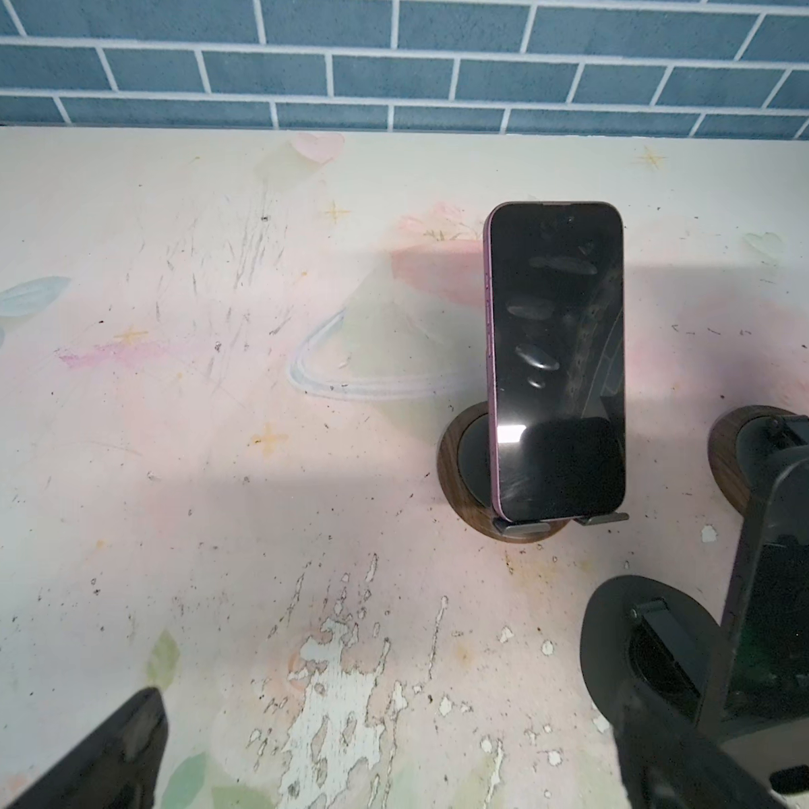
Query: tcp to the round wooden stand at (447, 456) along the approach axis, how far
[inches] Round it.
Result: 8
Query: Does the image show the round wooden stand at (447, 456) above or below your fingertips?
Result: Above.
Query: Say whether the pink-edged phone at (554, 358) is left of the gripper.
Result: No.
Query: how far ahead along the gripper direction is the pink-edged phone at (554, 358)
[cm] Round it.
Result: 16
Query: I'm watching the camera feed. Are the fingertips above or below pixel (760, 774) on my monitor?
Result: Above.
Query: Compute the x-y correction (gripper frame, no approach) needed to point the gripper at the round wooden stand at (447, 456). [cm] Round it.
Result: right: 4, down: 5
